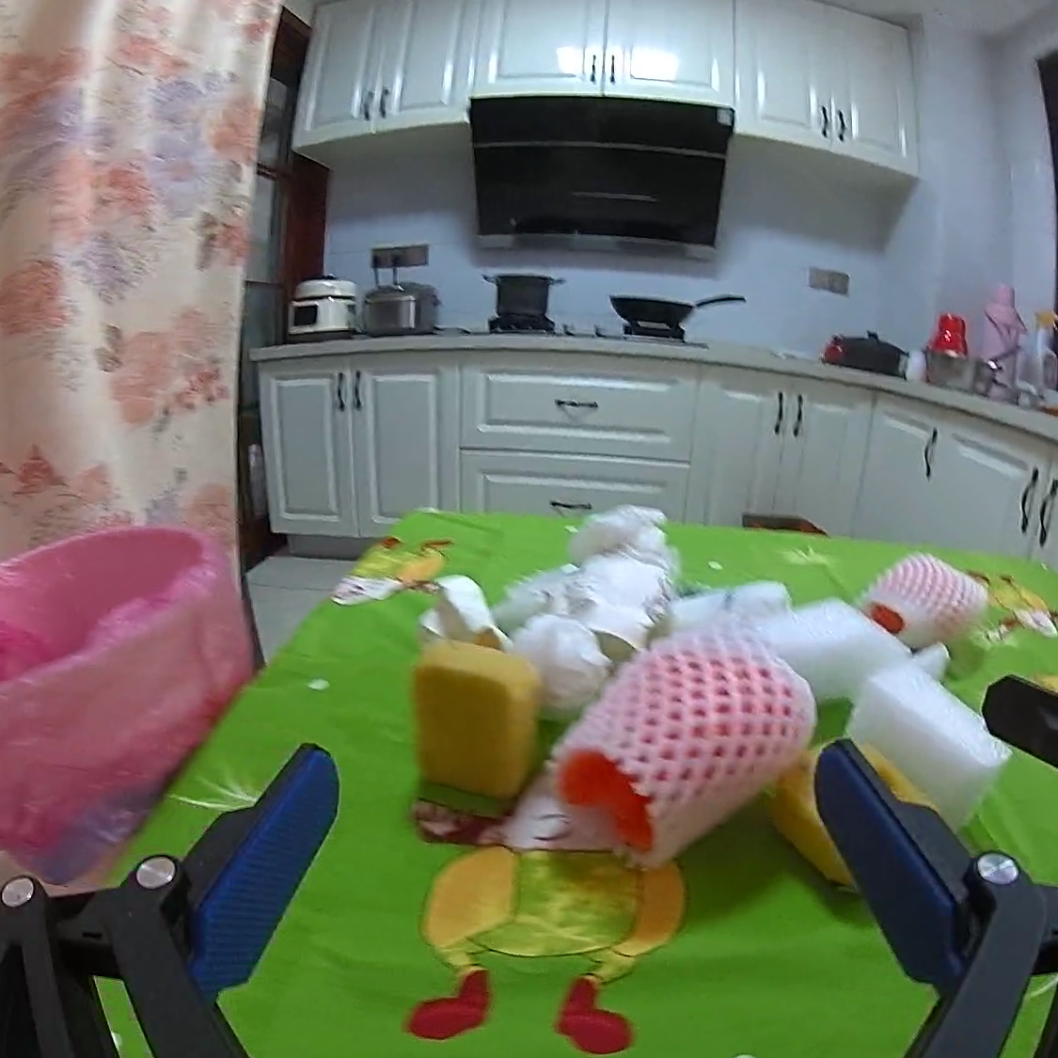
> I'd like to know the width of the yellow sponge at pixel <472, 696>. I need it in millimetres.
53 mm
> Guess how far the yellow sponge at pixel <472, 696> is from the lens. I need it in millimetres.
227 mm
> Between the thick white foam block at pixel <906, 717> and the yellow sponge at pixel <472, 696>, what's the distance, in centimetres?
19.2 cm
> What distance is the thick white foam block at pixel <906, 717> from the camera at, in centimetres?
22.9 cm
